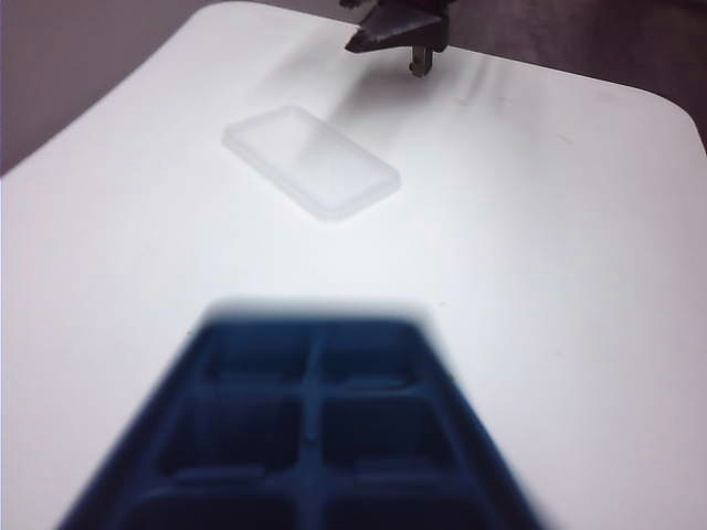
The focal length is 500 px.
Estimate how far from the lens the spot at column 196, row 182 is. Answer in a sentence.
The spot at column 196, row 182 lies at roughly 30.7 centimeters from the camera.
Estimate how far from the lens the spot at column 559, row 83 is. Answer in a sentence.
The spot at column 559, row 83 lies at roughly 46.0 centimeters from the camera.
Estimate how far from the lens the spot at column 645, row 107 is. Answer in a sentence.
The spot at column 645, row 107 lies at roughly 44.4 centimeters from the camera.
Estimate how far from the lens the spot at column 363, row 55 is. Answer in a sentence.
The spot at column 363, row 55 lies at roughly 45.8 centimeters from the camera.
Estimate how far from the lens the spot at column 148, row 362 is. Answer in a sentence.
The spot at column 148, row 362 lies at roughly 21.8 centimeters from the camera.
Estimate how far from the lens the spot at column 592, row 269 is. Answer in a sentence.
The spot at column 592, row 269 lies at roughly 29.0 centimeters from the camera.
